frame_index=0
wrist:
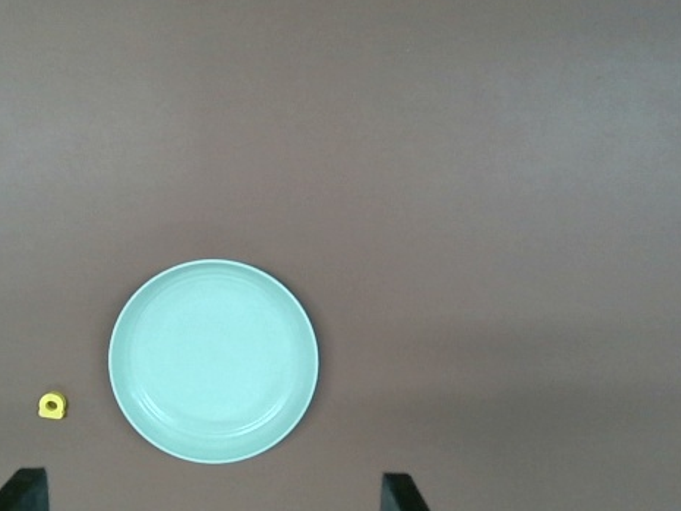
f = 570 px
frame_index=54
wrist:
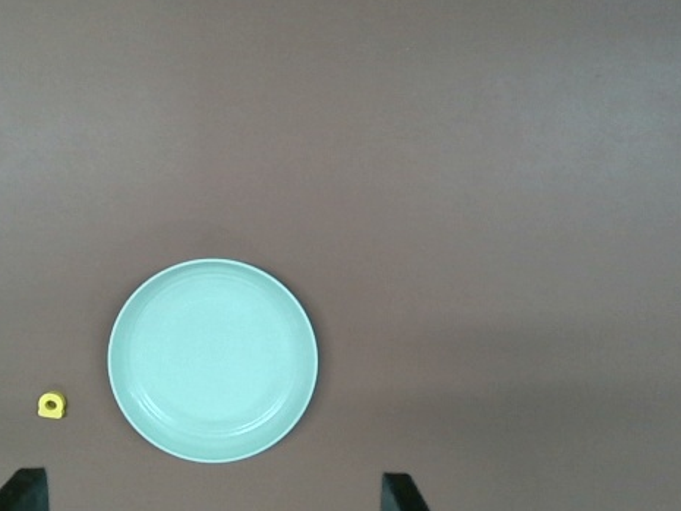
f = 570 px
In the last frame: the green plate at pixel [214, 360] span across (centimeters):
20
